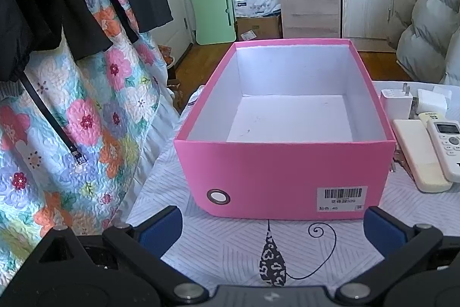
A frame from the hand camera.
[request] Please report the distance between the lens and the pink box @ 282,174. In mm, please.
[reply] About 259 millimeters.
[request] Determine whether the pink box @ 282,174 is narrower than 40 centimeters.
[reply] Yep.
